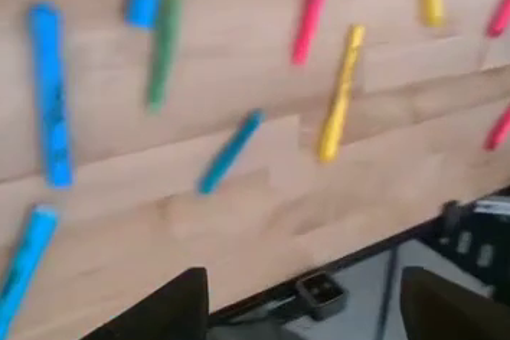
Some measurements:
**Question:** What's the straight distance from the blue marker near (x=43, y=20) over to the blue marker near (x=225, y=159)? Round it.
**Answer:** 18 centimeters

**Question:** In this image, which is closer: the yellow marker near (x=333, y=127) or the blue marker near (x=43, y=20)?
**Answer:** the blue marker

